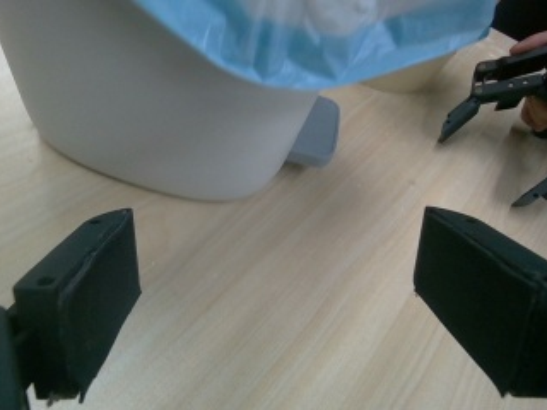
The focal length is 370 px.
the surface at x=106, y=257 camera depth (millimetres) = 77
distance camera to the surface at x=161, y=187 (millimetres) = 229
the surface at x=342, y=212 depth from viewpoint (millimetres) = 269
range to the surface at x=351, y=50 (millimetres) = 142
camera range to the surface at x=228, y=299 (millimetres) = 207
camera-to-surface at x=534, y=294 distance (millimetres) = 67
